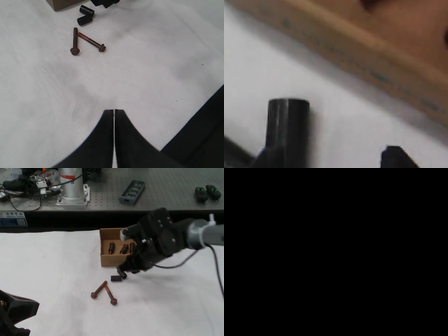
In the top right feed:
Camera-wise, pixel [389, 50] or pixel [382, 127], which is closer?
pixel [389, 50]
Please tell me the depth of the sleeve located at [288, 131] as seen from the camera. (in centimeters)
15.5
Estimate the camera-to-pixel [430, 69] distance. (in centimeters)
13.3
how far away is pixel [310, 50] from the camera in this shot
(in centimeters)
17.6
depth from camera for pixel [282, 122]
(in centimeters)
15.5
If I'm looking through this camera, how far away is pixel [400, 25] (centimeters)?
18.5
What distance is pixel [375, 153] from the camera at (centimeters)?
16.5
